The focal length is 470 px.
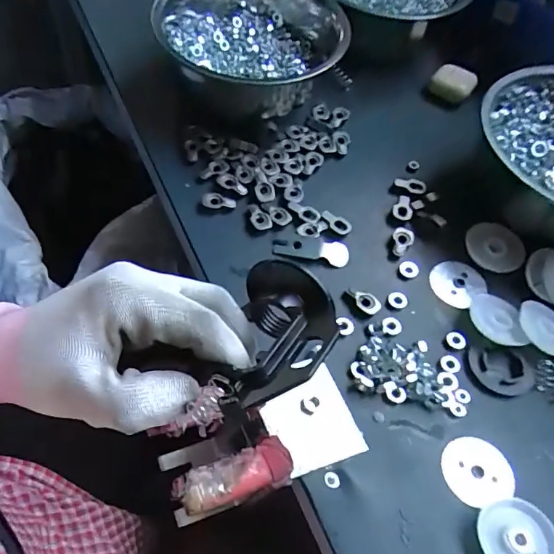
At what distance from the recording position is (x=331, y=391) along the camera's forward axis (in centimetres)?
34.6

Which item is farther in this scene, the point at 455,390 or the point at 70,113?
the point at 70,113

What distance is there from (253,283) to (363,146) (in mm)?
311

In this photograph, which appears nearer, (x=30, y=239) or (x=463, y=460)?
(x=463, y=460)

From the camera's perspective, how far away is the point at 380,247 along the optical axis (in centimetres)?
43.6

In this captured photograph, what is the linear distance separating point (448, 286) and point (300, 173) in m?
0.16

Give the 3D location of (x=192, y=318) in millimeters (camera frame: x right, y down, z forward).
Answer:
(-36, 17, 187)

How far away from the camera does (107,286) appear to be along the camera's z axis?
0.19m

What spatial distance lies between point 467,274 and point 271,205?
0.18m

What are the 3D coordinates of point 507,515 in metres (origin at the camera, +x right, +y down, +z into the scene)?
(0.145, 0.154, 0.318)

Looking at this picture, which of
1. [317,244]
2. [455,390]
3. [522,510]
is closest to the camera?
[522,510]

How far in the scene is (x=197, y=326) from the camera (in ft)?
0.61

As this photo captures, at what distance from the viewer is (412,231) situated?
0.44 meters

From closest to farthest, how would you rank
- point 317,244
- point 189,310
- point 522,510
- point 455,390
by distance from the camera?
point 189,310 → point 522,510 → point 455,390 → point 317,244

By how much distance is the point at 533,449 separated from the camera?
0.36 m

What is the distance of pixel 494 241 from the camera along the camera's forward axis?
0.44 metres

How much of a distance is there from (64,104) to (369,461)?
2.196 ft

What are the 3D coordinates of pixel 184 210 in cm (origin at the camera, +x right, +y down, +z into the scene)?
(-8.6, -6.0, 41.9)

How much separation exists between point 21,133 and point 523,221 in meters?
0.73

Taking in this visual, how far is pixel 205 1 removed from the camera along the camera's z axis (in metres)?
0.49

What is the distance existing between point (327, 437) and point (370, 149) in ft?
0.96

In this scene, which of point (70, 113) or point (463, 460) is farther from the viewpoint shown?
point (70, 113)

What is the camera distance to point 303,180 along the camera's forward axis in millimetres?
454
